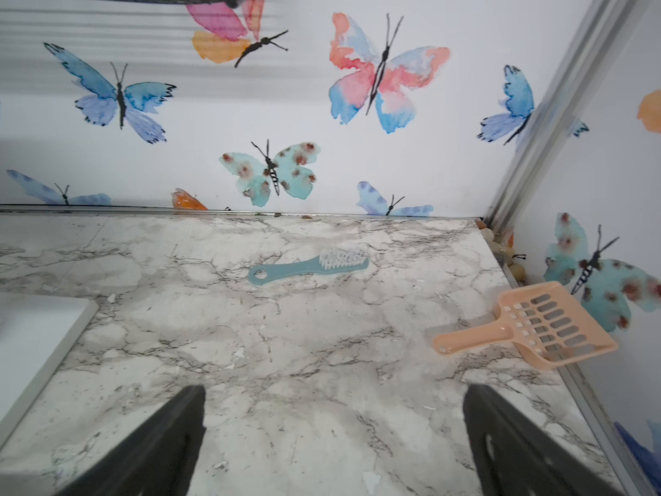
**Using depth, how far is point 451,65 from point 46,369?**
I get 53.0 centimetres.

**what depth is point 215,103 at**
About 36.5 centimetres from the camera.

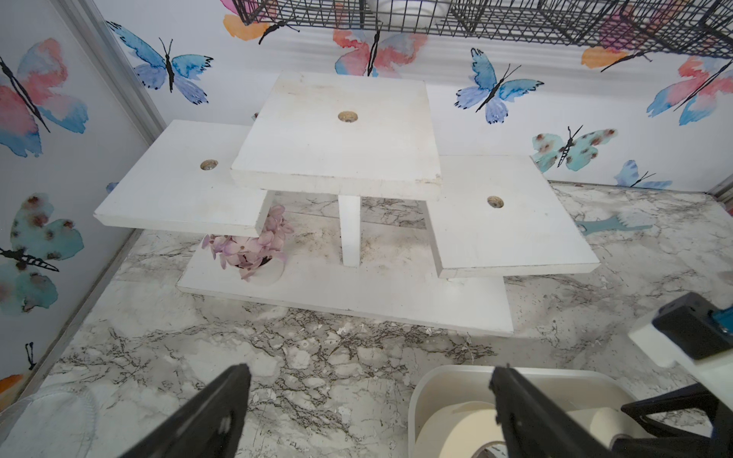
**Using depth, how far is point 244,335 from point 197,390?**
I get 7.1 centimetres.

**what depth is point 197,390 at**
About 30.3 centimetres from the camera.

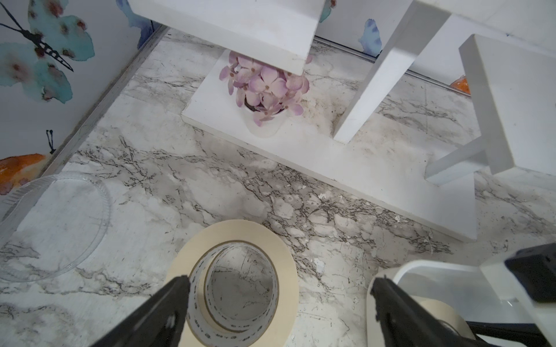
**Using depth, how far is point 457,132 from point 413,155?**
I get 14.4 centimetres.

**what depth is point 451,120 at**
About 38.7 centimetres from the camera.

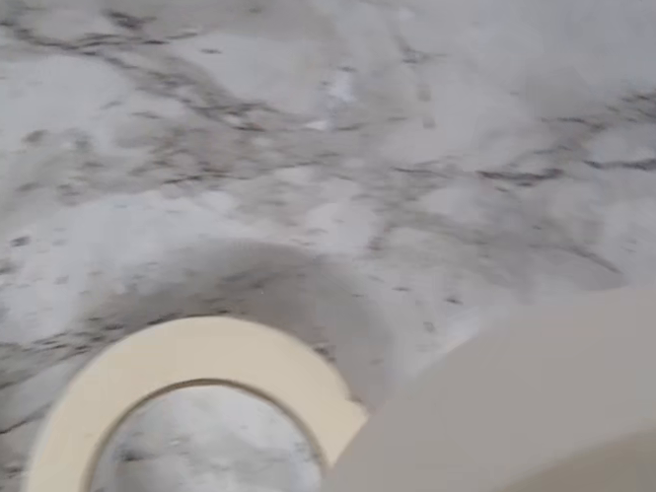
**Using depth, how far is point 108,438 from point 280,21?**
I get 15.2 centimetres.

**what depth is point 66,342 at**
About 23.8 centimetres from the camera.

